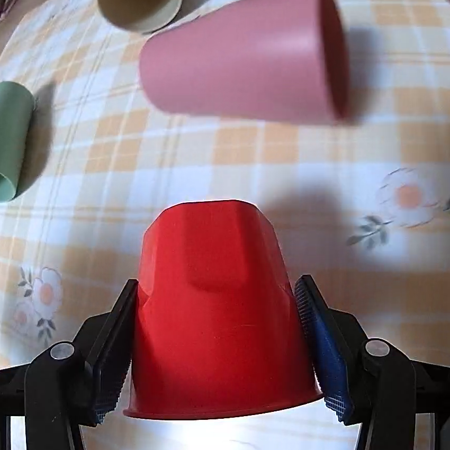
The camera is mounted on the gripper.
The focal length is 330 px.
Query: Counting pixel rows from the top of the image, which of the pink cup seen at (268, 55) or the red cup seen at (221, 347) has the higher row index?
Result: the red cup
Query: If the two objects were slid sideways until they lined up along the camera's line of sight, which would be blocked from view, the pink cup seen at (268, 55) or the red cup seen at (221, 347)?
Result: the pink cup
